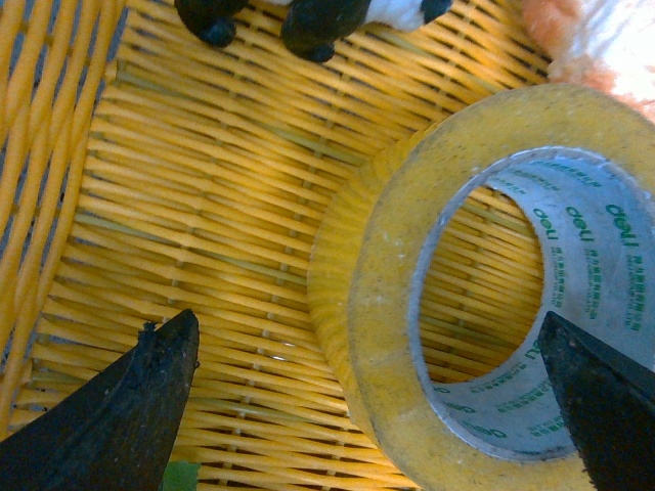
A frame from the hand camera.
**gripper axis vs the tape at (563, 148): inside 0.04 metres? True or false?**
false

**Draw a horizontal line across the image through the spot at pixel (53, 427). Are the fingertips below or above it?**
The fingertips appear above the spot at pixel (53, 427) in the image.

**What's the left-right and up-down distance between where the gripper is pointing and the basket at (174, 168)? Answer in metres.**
Correction is 0.057 metres to the left and 0.027 metres up.

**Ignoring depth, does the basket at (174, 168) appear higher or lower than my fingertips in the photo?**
The basket at (174, 168) is higher in the photo.

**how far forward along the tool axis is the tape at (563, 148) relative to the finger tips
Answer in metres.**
Approximately 0.020 metres.

